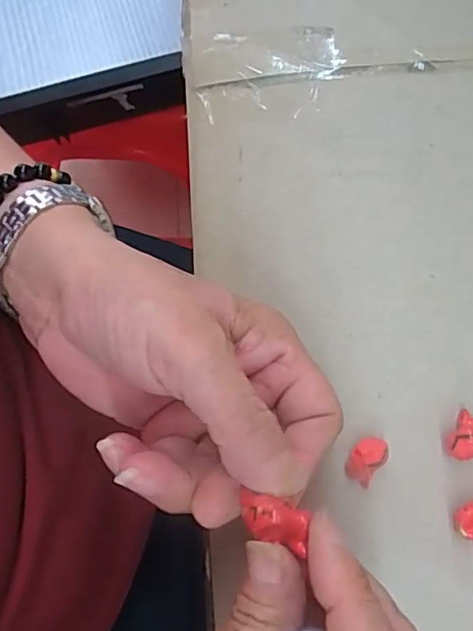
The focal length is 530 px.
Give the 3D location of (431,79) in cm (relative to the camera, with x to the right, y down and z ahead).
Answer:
(10.5, -12.7, 26.4)

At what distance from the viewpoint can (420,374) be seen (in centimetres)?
24.3

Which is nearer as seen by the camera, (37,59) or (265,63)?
(265,63)

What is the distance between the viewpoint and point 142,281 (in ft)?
0.63

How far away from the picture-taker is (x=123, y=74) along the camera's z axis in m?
0.47

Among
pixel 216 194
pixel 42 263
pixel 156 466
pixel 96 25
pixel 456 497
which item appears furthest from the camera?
pixel 96 25

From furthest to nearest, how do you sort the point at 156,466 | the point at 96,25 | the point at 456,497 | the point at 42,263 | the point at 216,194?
1. the point at 96,25
2. the point at 216,194
3. the point at 456,497
4. the point at 42,263
5. the point at 156,466

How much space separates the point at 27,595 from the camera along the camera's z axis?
0.897ft

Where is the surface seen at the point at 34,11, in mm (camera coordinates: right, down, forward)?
(-213, -331, 576)

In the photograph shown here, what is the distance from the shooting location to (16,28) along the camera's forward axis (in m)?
0.58

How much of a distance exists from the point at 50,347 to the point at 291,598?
125 mm

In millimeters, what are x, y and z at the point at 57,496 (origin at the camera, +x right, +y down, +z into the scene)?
(-83, 84, 276)

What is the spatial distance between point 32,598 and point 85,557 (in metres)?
0.03

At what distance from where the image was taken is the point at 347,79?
0.27 m

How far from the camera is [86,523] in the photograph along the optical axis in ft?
0.97

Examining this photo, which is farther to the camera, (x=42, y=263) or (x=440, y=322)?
(x=440, y=322)

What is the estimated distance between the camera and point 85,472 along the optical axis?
0.29m

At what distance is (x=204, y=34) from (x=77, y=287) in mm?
174

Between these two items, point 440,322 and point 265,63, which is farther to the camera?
point 265,63

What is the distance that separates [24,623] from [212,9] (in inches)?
12.74

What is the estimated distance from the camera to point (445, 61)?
0.868 feet

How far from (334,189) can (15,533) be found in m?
0.22

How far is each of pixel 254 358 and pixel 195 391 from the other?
0.103 feet
